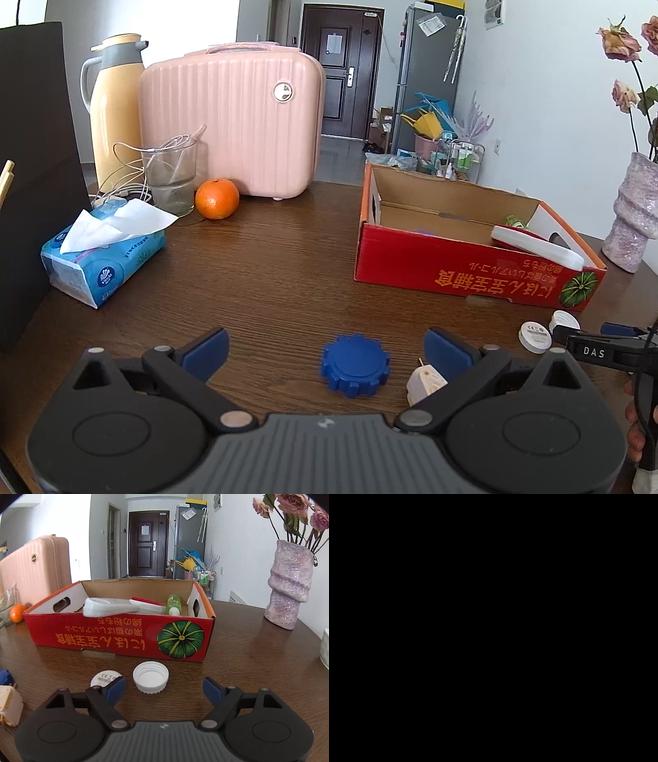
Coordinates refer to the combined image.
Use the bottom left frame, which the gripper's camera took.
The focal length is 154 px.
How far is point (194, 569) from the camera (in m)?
1.954
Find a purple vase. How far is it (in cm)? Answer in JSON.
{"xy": [288, 586], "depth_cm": 27.4}
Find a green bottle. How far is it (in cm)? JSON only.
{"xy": [174, 603], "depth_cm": 32.4}
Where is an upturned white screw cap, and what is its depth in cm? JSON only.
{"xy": [150, 679], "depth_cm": 16.8}
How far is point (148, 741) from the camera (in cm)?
4.7
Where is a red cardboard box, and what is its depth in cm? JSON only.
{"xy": [115, 638], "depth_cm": 19.9}
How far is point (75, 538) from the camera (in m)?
1.847
